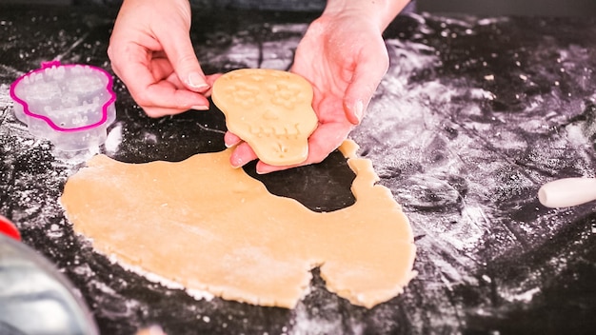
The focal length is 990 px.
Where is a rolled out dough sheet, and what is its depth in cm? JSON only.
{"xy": [241, 229], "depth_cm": 78.0}
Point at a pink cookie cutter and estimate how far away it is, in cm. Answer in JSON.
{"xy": [66, 104], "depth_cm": 85.9}
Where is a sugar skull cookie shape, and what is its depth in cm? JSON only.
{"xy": [268, 112], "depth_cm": 84.0}
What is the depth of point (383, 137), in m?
0.893
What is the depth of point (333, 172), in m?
0.851
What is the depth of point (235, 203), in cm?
80.5
